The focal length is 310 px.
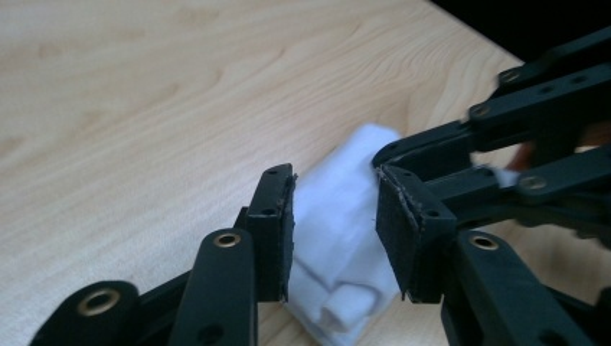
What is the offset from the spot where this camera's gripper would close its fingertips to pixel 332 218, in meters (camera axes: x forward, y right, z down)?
(0.013, 0.001, 0.011)

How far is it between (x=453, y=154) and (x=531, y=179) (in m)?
0.034

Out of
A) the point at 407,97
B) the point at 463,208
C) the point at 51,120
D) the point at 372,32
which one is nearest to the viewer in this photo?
the point at 463,208

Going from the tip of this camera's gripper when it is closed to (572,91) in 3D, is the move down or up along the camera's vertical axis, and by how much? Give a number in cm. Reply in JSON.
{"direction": "up", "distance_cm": 3.7}

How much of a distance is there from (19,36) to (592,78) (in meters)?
0.287

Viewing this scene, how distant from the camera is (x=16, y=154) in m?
0.143

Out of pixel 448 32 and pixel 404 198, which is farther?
pixel 448 32

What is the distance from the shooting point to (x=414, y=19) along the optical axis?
36.9 cm

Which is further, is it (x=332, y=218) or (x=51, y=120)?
(x=51, y=120)

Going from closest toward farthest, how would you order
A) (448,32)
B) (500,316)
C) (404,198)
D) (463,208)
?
(500,316)
(404,198)
(463,208)
(448,32)

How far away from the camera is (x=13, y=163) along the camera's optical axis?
14.1 centimetres

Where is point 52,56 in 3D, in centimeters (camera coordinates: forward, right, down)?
(18.3, -15.0, -6.9)

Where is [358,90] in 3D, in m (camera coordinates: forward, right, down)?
(0.250, 0.042, -0.066)

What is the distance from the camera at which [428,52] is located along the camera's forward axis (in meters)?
0.325

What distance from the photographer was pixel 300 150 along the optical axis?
193 mm

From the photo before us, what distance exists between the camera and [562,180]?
0.301 ft

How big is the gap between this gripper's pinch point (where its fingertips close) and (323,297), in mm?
40

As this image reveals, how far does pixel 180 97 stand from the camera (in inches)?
7.57

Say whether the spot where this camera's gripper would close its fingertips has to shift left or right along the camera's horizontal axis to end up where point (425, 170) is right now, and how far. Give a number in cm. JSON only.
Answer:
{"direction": "right", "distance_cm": 4.1}

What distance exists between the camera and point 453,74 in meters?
0.311

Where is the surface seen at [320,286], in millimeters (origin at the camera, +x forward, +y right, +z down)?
(120, 6, 43)

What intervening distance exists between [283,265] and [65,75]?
0.185m

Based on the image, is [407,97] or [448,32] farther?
[448,32]

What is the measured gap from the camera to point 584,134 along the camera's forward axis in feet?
0.408

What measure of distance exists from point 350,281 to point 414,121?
0.547ft

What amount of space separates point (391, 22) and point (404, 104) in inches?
5.68

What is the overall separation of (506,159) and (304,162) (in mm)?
169
